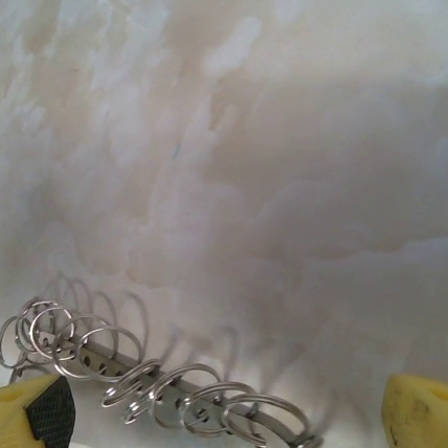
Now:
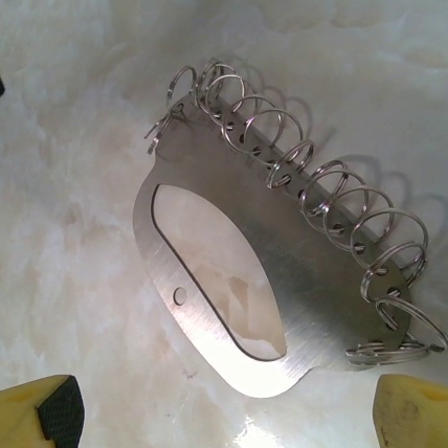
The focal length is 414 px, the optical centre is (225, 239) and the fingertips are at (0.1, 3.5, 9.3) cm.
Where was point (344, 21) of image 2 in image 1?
[137, 276]
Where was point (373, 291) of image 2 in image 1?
out of view
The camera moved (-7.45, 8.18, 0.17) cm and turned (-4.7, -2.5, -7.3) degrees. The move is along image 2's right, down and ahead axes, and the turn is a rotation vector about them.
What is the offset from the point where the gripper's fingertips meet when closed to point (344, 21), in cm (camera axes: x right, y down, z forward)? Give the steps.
Match in image 1: (137, 276)
Lens distortion: small
Without the rotation = (137, 276) rotated by (4.7, 2.5, 7.3) degrees = (154, 232)
Parallax in y = 232 − 21 = 211 px
Pixels from centre = 232 − 239 = -7 px
Depth = (focal length × move down − pixels from centre × move ahead) / parallax = (414 × 8.18 − (-7) × 0.17) / 211 = (3386.52 − (-1.19)) / 211 = 3387.71 / 211 = 16.1 cm
Right of the camera = (x − centre x) × depth / focal length = (344 − 225) × 16.1 / 414 = 4.6 cm
Down from the camera = (y − centre y) × depth / focal length = (21 − 239) × 16.1 / 414 = -8.5 cm
Offset = (right, down, depth) − fingertips = (4.6, -8.5, 16.1) − (0.1, 3.5, 9.3) = (4.5, -12.0, 6.8) cm
Between the fingers? no
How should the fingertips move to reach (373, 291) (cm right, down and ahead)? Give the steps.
Match in image 1: out of view, so can't triangulate
Depth by eye ≈ 13.5 cm
Right of the camera = (x − centre x) × depth / focal length = (373 − 225) × 13.5 / 414 = 4.8 cm
Down from the camera = (y − centre y) × depth / focal length = (291 − 239) × 13.5 / 414 = 1.7 cm
Offset = (right, down, depth) − fingertips = (4.8, 1.7, 13.5) − (0.1, 3.5, 9.3) = (4.7, -1.8, 4.2) cm
Between the fingers? no
